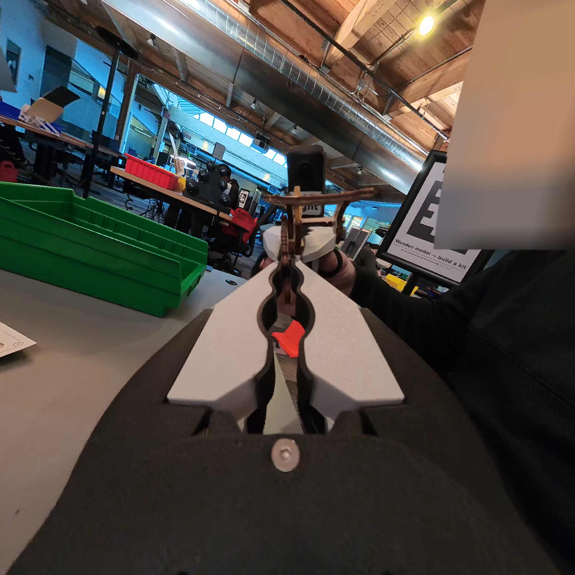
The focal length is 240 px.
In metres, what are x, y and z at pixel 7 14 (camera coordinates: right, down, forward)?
(-4.954, -4.827, 4.271)

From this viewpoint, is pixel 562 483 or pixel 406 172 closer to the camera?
pixel 562 483

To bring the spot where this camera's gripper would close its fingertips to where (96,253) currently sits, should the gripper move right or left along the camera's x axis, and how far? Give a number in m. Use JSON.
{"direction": "left", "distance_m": 0.265}

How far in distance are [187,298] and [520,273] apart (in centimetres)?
51.9

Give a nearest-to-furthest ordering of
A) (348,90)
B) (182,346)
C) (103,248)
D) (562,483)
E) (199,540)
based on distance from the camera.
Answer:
(199,540) → (182,346) → (562,483) → (103,248) → (348,90)

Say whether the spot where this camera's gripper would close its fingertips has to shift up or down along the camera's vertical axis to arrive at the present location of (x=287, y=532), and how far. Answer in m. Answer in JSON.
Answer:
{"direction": "down", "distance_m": 0.056}

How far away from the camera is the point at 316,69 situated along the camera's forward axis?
129.19 inches

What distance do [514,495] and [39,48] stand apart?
8.563 m

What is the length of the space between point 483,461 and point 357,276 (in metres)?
0.291

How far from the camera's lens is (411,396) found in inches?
2.52

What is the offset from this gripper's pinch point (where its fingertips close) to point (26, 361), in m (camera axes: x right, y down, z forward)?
(-0.250, 0.086, 0.080)

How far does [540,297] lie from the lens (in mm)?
242

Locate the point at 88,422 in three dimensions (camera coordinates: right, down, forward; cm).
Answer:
(-16.8, 11.5, 20.5)

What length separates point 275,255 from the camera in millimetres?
176

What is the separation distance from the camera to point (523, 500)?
0.183 metres

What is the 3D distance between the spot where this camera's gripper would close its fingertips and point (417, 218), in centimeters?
64.9

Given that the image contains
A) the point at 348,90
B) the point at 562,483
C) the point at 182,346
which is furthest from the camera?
the point at 348,90

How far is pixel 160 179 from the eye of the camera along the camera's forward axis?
5.049ft

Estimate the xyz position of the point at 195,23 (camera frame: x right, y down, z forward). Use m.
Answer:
(-1.214, -3.469, 3.170)

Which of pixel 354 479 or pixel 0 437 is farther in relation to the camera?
pixel 0 437

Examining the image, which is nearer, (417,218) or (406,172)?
(417,218)

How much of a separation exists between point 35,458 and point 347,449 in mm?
240

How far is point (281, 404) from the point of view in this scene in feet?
1.048

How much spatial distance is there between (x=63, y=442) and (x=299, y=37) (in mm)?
4786

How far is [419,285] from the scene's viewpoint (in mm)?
3168

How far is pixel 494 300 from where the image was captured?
298 mm

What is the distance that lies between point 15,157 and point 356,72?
428.0cm
